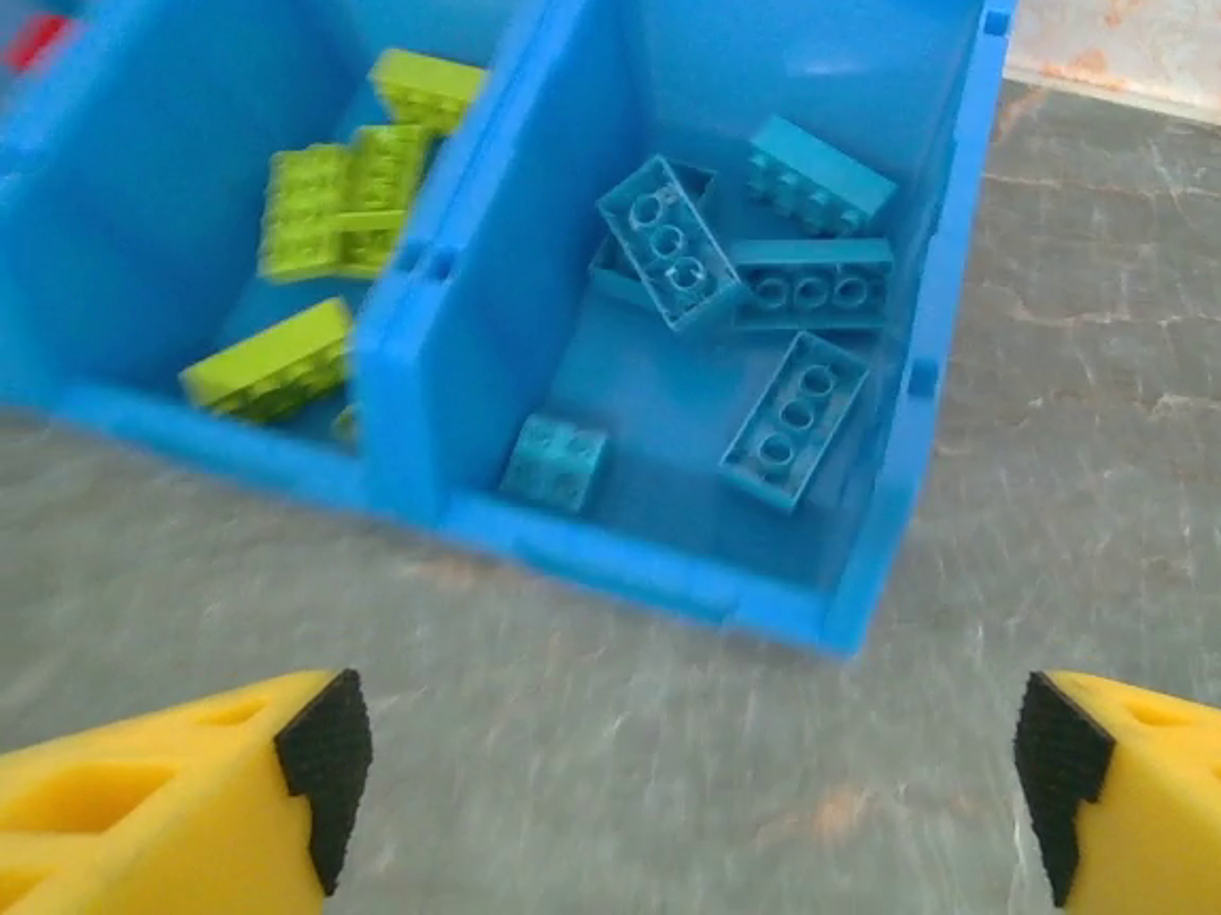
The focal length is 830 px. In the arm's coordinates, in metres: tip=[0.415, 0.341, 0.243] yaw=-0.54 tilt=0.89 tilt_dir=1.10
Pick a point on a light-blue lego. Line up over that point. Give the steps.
Light-blue lego: at (810, 283)
Where the gripper would land: (739, 760)
Error right in the image ~ 0.034 m
Error up in the image ~ 0.177 m
Image right, in the arm's axes = (cos(yaw), sin(yaw)) = (cos(-0.54), sin(-0.54)) = (0.858, -0.514)
Image up, in the arm's axes = (-sin(yaw), cos(yaw)) = (0.514, 0.858)
Move = error right * image right + error up * image up = 0.034 * (0.858, -0.514) + 0.177 * (0.514, 0.858) = (0.120, 0.134) m
Target = tip + move = (0.415, 0.341) + (0.120, 0.134) = (0.535, 0.475) m
Length of the move = sqrt(0.120**2 + 0.134**2) = 0.180 m
Lined up before the move (within 0.02 m)? 0.180 >= 0.02, so no
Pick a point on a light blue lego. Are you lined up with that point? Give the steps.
Light blue lego: at (780, 446)
Where the gripper would land: (739, 760)
Error right in the image ~ 0.019 m
Error up in the image ~ 0.108 m
Image right, in the arm's axes = (cos(yaw), sin(yaw)) = (cos(-0.54), sin(-0.54)) = (0.858, -0.514)
Image up, in the arm's axes = (-sin(yaw), cos(yaw)) = (0.514, 0.858)
Move = error right * image right + error up * image up = 0.019 * (0.858, -0.514) + 0.108 * (0.514, 0.858) = (0.072, 0.083) m
Target = tip + move = (0.415, 0.341) + (0.072, 0.083) = (0.487, 0.424) m
Length of the move = sqrt(0.072**2 + 0.083**2) = 0.110 m
Lined up (within 0.02 m)? 0.110 >= 0.02, so no
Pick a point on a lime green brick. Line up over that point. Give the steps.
Lime green brick: at (289, 364)
Where the gripper would land: (739, 760)
Error right in the image ~ -0.170 m
Error up in the image ~ 0.141 m
Image right, in the arm's axes = (cos(yaw), sin(yaw)) = (cos(-0.54), sin(-0.54)) = (0.858, -0.514)
Image up, in the arm's axes = (-sin(yaw), cos(yaw)) = (0.514, 0.858)
Move = error right * image right + error up * image up = -0.170 * (0.858, -0.514) + 0.141 * (0.514, 0.858) = (-0.073, 0.208) m
Target = tip + move = (0.415, 0.341) + (-0.073, 0.208) = (0.342, 0.549) m
Length of the move = sqrt((-0.073)**2 + 0.208**2) = 0.220 m
Lined up before the move (within 0.02 m)? 0.220 >= 0.02, so no
